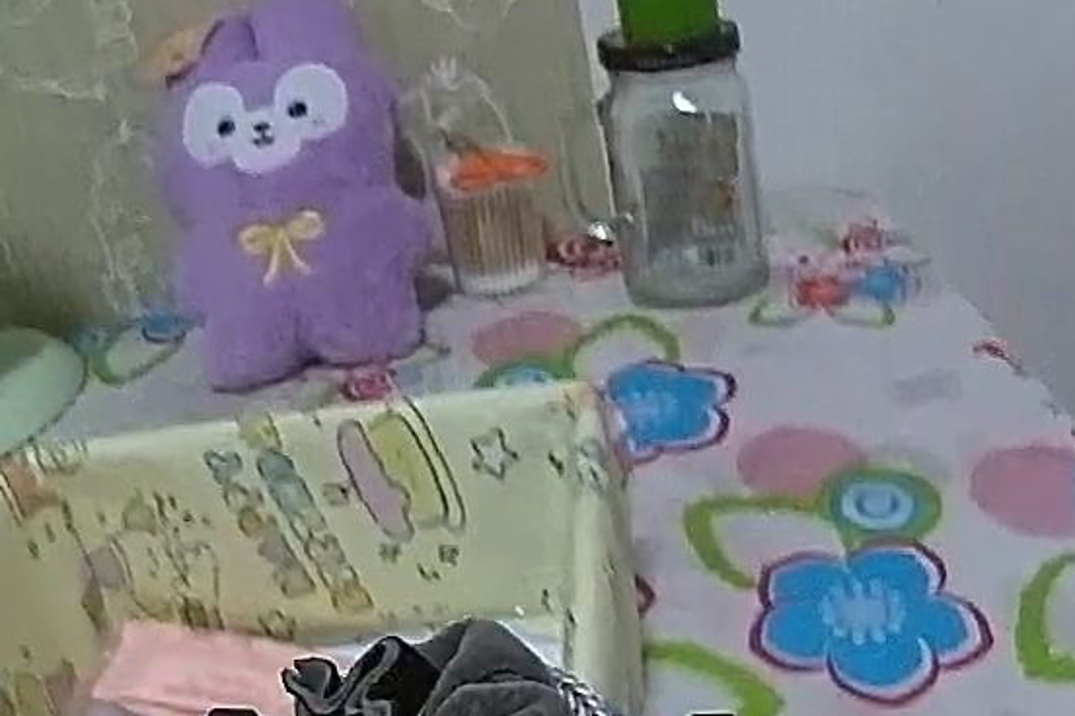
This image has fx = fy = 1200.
[request] Placing a thin print of this photo face up on a lightbox and looking down, which side would the purple plush appear on: right or left?
1: left
2: right
[reply] 1: left
[request] Which border of the image, right or left, is farther from the purple plush?
1: right
2: left
[reply] 1: right
